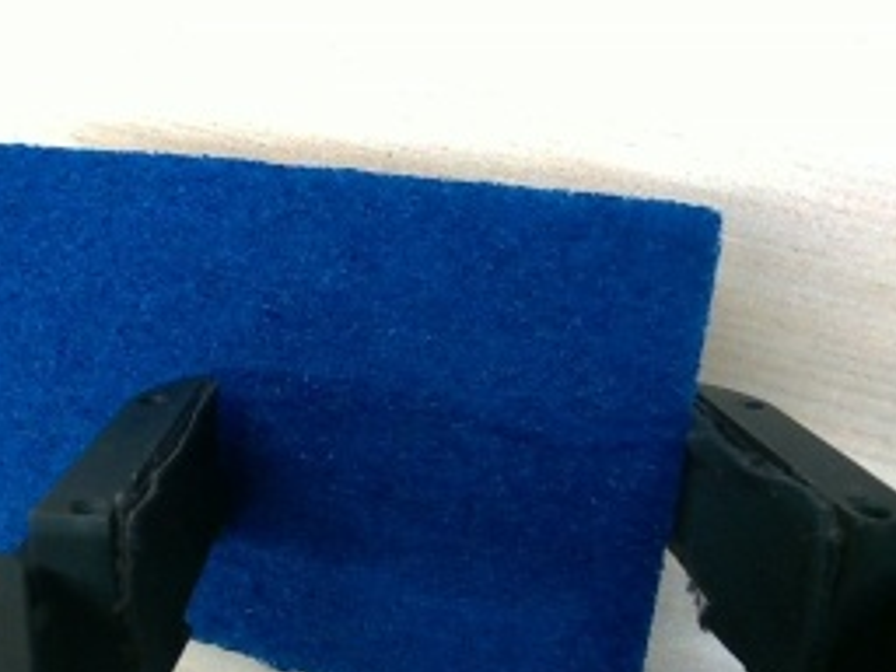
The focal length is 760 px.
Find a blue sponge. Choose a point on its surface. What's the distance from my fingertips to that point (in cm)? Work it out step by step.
Where the fingertips would meet: at (437, 428), depth ~ 11.2 cm
Blue sponge: at (442, 327), depth ~ 10.9 cm
Forward = object depth - fingertip depth = 10.9 - 11.2 = -0.3 cm
Right of the fingertips ~ 0.1 cm
Down from the fingertips ~ -1.5 cm
Straight-line distance = sqrt(forward**2 + right**2 + down**2) = sqrt((-0.3)**2 + 0.1**2 + (-1.5)**2) = 1.5 cm
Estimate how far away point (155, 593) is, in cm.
7.6
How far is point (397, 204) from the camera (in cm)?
10.8
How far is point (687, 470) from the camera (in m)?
0.086
